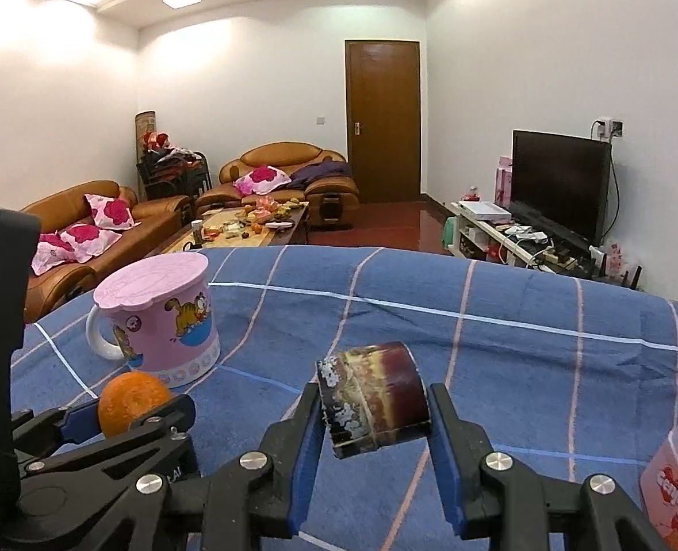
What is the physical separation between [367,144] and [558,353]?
4.172 m

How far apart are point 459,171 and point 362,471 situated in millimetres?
3326

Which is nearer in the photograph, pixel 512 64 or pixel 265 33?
pixel 512 64

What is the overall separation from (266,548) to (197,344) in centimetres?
16.5

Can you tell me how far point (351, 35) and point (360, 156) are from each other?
155.2cm

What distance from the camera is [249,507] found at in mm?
59

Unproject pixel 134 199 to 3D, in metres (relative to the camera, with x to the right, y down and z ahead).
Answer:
(-2.163, -0.823, 3.223)

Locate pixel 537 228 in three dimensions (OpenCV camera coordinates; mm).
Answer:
(990, -253, 1573)

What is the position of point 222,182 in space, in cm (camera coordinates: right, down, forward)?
(-129.2, -103.5, 366.3)

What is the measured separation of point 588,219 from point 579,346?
1370mm

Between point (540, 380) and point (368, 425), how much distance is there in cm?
16.9

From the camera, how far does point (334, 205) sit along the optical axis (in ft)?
10.501

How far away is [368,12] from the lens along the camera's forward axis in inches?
134.72

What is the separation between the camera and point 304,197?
3.074 meters

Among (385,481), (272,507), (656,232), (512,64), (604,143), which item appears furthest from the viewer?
(512,64)

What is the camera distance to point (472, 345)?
9.10 inches

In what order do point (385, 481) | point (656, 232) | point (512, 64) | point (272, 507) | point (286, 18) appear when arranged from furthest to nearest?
point (286, 18)
point (512, 64)
point (656, 232)
point (385, 481)
point (272, 507)

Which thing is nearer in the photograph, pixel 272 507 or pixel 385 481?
pixel 272 507

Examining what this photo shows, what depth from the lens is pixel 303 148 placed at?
3.721m

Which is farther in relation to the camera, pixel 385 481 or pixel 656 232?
pixel 656 232

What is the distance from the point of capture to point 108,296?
0.227 metres

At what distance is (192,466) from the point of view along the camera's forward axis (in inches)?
4.33

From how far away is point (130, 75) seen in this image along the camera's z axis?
335.7cm
